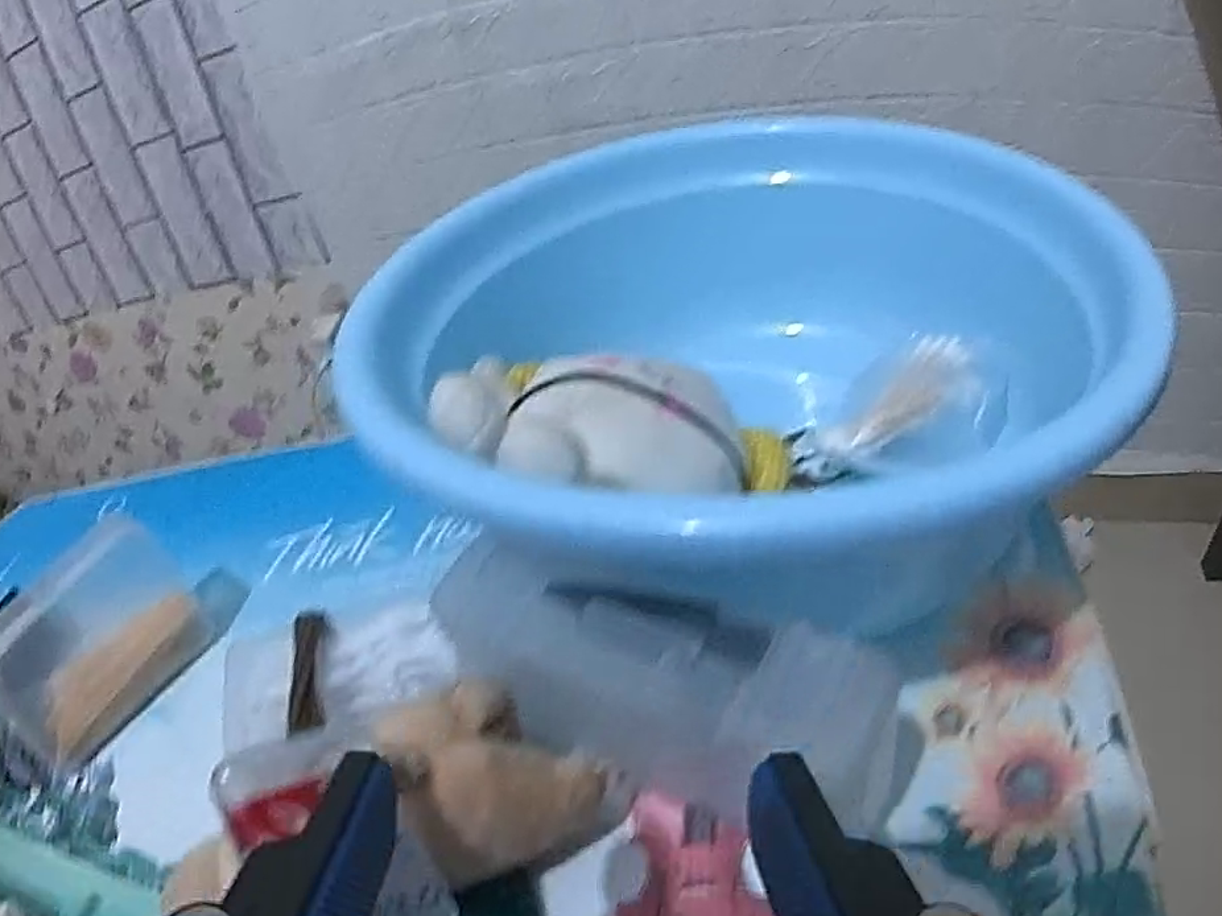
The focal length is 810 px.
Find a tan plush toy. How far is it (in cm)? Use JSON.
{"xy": [490, 800], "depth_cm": 18.1}
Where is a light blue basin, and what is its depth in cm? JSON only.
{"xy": [768, 252], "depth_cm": 32.2}
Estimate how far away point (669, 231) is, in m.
0.325
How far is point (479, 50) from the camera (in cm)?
64.8
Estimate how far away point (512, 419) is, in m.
0.204
